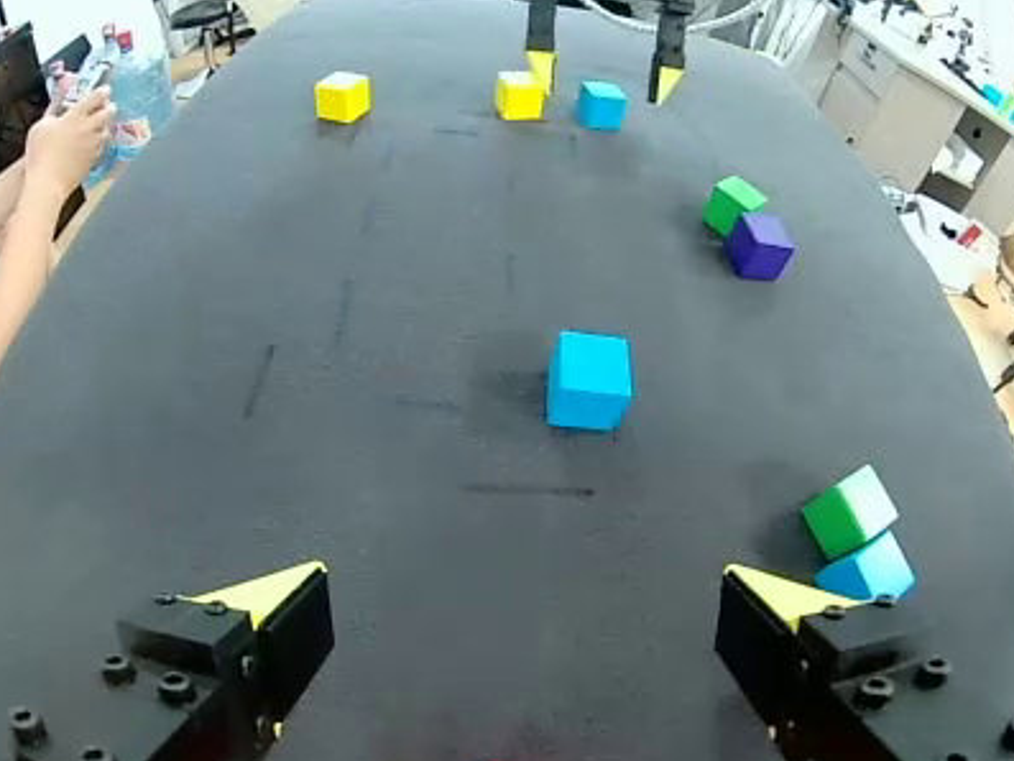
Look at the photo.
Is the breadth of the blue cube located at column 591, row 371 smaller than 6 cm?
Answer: Yes
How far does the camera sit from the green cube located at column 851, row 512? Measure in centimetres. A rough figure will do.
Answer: 20 cm
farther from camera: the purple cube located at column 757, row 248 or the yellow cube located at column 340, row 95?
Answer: The yellow cube
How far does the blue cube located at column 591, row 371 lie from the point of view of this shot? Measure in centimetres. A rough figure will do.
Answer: 22 cm
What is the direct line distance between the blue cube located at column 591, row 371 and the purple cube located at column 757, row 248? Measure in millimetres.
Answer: 156 mm
